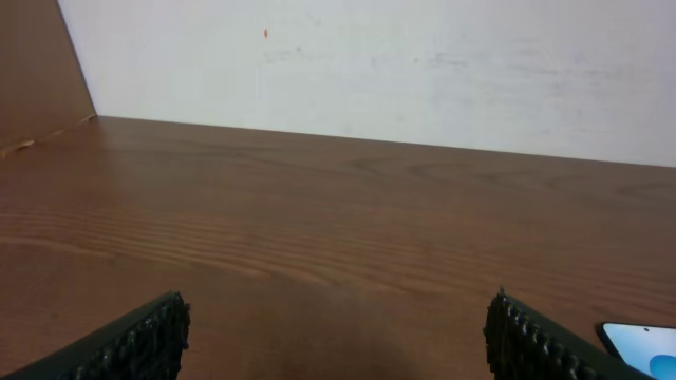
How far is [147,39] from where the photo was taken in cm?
56.9

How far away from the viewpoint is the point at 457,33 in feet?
1.67

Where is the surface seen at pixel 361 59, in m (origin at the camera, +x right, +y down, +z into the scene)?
(0.034, -0.208, 0.545)

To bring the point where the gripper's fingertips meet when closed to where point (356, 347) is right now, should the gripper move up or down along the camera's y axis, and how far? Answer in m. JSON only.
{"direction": "down", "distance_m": 0.089}

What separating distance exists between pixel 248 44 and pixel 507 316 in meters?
0.57

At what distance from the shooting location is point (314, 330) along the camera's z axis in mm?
278

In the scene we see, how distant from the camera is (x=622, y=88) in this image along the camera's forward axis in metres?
0.52

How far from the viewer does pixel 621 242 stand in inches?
15.55

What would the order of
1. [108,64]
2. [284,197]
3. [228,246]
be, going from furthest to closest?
[108,64] > [284,197] > [228,246]

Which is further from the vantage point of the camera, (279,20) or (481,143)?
(481,143)

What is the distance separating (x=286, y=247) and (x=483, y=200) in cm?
27.1

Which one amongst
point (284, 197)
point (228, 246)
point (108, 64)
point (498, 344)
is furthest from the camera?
point (108, 64)

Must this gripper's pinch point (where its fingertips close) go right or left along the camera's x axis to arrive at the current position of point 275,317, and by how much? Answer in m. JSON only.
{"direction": "left", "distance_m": 0.054}

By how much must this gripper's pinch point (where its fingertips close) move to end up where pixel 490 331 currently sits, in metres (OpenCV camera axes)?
(0.042, 0.005, -0.001)

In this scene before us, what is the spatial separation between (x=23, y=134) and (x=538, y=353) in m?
0.72

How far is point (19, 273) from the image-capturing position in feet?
1.03

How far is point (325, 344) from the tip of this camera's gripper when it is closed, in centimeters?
19.3

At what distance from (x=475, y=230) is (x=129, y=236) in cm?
38.5

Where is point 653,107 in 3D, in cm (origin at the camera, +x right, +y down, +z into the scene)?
(49.0, -13.1, 53.2)

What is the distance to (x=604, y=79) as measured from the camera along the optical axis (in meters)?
0.52

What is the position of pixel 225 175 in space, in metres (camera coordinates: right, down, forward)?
(-0.163, -0.021, 0.484)

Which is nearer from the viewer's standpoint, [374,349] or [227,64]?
[374,349]

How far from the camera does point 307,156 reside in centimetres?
54.5

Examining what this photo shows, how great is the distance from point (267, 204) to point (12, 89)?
0.44m

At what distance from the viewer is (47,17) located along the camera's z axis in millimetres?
548

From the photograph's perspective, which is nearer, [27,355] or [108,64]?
[27,355]

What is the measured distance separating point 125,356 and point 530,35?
0.60m
